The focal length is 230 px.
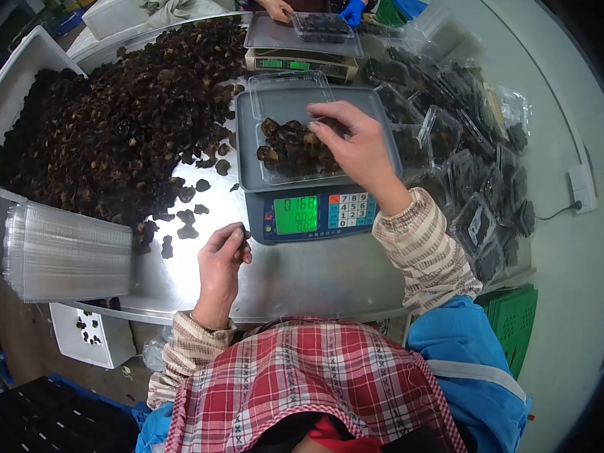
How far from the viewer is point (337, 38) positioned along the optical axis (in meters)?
0.513

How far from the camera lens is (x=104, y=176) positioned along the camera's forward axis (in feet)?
1.348

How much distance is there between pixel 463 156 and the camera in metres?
0.544

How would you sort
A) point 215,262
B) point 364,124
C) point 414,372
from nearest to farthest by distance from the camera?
point 414,372
point 364,124
point 215,262

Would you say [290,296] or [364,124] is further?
[290,296]

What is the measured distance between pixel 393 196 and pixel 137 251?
591 mm

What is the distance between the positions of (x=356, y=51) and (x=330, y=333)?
707 mm

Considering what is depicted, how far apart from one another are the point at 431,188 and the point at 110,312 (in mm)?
953

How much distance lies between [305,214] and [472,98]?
73.8 cm

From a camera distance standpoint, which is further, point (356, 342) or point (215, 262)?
point (215, 262)

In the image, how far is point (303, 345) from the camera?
25.3cm

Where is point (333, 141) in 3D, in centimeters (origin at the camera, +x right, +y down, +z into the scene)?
(3.9, -10.2, 26.3)

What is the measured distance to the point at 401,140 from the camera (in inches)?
21.64

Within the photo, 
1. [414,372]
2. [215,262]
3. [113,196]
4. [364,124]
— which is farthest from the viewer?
[113,196]

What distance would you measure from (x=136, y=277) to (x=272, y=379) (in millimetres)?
502

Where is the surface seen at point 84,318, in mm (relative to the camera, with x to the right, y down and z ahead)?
(-1492, 657, 971)

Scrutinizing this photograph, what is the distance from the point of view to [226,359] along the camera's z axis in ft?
0.773

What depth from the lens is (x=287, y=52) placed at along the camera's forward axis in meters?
0.534

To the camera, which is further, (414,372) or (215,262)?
(215,262)

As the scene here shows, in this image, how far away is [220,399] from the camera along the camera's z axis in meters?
0.175

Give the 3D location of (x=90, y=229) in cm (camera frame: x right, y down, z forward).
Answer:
(-41.6, 0.7, 31.6)

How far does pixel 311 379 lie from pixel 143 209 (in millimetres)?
532

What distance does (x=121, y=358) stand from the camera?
85.8cm
